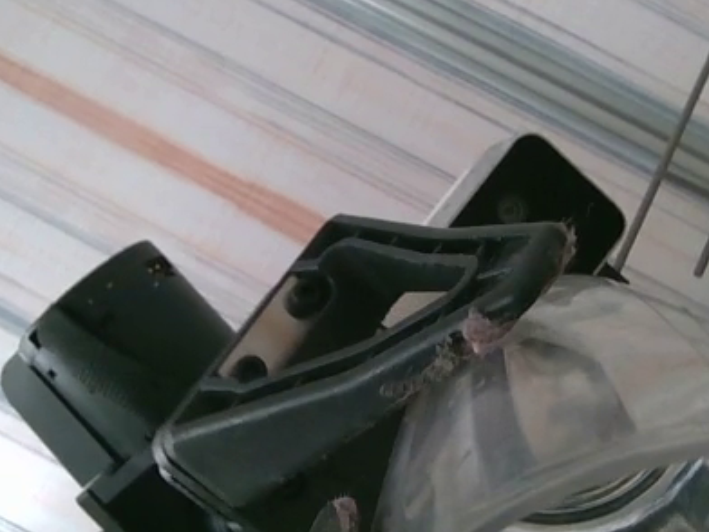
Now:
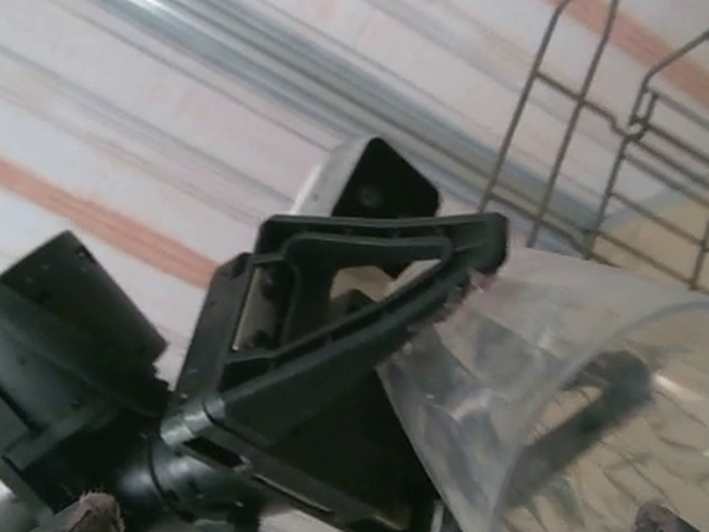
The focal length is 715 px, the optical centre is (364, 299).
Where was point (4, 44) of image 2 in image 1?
[177, 30]
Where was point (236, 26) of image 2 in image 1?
out of view
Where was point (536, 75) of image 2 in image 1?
out of view
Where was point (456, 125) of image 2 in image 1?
[646, 90]
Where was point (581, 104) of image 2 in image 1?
out of view
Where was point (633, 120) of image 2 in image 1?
out of view
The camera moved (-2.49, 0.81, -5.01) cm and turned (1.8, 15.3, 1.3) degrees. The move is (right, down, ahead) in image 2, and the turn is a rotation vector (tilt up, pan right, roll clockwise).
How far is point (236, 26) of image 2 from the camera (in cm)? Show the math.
Same point in image 1: out of view, so can't triangulate
Depth ≈ 77.7 cm
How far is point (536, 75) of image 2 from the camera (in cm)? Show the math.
Same point in image 1: out of view, so can't triangulate
Depth ≈ 45.0 cm
